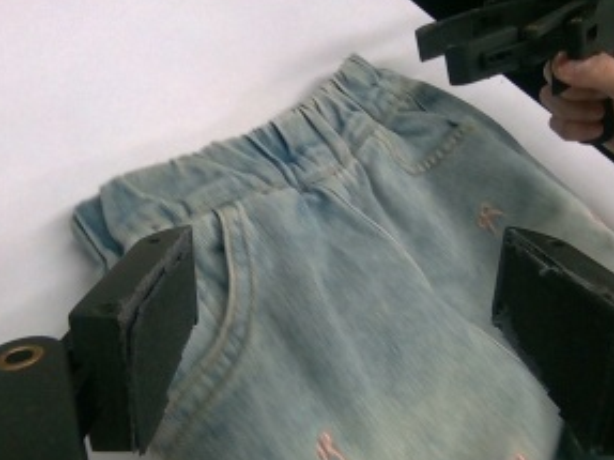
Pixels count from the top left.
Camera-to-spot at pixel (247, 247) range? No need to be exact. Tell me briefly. Maybe 8 inches.
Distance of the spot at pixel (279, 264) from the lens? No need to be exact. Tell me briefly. 8 inches.
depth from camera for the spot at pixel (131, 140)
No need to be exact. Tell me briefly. The spot at pixel (131, 140) sits about 10 inches away.
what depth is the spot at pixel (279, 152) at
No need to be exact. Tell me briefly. The depth is 10 inches.
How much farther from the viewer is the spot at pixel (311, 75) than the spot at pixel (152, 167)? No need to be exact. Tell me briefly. Something like 5 inches.
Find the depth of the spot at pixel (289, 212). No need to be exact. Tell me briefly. Somewhere near 9 inches.
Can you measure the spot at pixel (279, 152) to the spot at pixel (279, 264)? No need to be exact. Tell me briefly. Looks like 3 inches.
